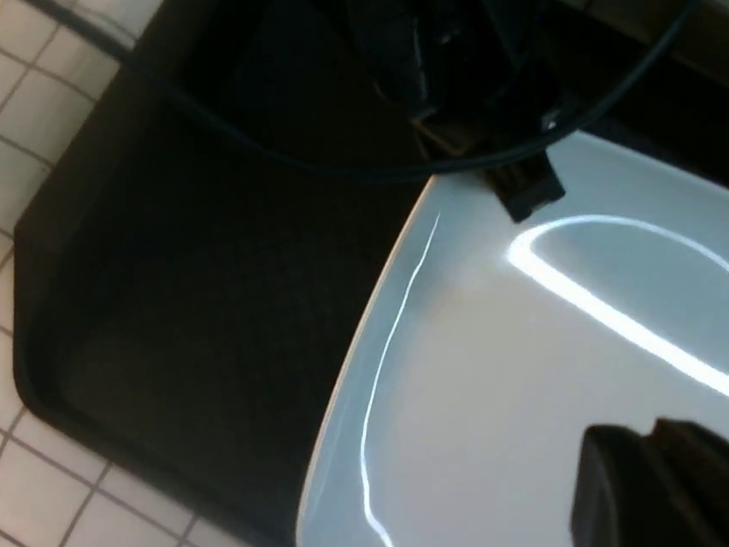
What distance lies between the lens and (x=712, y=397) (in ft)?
1.22

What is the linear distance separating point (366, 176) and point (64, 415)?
184 mm

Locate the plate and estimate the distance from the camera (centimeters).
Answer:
(524, 386), 37.1 centimeters

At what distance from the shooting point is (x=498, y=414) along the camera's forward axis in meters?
0.37

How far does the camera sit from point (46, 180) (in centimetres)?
36.4

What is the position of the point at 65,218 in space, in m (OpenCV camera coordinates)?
(-0.139, -0.026, 0.360)

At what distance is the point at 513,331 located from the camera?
376 millimetres

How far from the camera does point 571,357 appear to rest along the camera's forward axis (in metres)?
0.37

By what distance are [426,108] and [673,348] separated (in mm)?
191

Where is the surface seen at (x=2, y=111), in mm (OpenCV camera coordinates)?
(-185, -83, 398)

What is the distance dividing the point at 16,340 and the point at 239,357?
10.4cm

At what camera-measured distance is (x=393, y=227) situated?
1.269 ft

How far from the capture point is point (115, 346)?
1.230ft

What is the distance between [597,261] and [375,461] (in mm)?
145

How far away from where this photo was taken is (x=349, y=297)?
38.0 centimetres
